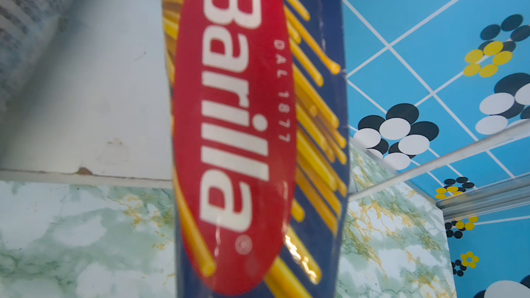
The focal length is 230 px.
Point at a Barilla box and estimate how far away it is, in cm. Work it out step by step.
Location: (254, 53)
Opposite edges: (173, 158), (347, 150)
Span in the image = √((347 − 173)² + (158 − 150)²) = 174 px
True span ≈ 4.9 cm
Depth = focal length × true span ÷ span in the image = 230 × 4.9 ÷ 174 = 6.5 cm
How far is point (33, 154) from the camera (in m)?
0.096
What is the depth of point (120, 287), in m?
0.217
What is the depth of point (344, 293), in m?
0.324
